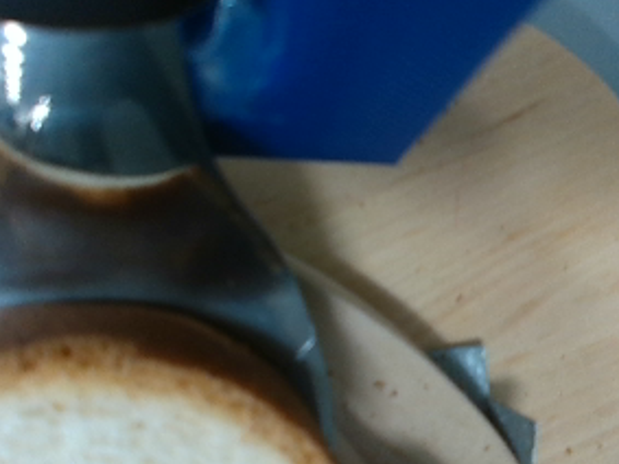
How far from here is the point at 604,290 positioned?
0.112 meters

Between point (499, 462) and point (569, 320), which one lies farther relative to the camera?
point (569, 320)

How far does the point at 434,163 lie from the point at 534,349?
36 millimetres

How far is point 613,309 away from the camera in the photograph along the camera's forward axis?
0.113m

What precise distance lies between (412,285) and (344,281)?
11 millimetres

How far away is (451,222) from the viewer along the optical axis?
4.15 inches

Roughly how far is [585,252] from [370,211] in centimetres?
3.8

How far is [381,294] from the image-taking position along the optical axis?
10.5cm

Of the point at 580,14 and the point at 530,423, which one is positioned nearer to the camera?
the point at 530,423

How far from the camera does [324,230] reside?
10.2 centimetres

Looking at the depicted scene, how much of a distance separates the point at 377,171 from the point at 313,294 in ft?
0.085

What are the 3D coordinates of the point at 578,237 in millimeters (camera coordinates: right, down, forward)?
(44, 1, 110)

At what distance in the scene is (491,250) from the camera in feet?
0.352

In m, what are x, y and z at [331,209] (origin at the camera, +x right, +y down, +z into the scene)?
(0.003, -0.003, 0.101)

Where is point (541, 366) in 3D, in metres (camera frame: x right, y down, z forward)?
(0.039, 0.023, 0.112)

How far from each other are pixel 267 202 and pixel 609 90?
0.058 meters

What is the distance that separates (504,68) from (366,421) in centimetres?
5.7

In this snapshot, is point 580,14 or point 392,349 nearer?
point 392,349

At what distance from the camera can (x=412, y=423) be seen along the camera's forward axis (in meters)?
0.089

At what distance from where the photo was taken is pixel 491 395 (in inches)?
4.37

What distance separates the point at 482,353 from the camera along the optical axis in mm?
105
